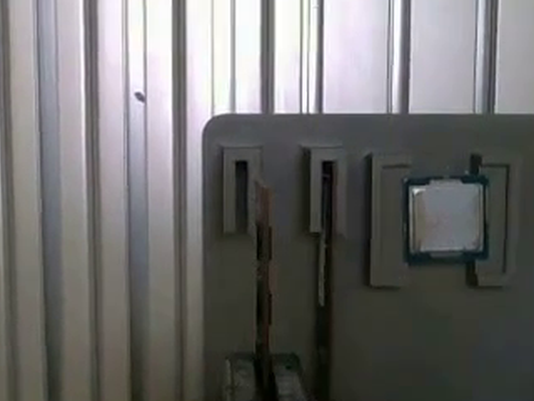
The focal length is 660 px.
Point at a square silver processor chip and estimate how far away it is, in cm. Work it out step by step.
Location: (448, 206)
Opposite edges: (446, 179), (446, 258)
Size in pixels = 258 - 179 = 79 px
Actual size ≈ 3.4 cm
Depth = focal length * actual size / size in pixels = 660 * 3.4 / 79 = 28.4 cm
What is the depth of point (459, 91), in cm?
29.6
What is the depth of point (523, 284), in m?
0.296
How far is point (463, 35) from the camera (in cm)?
29.4
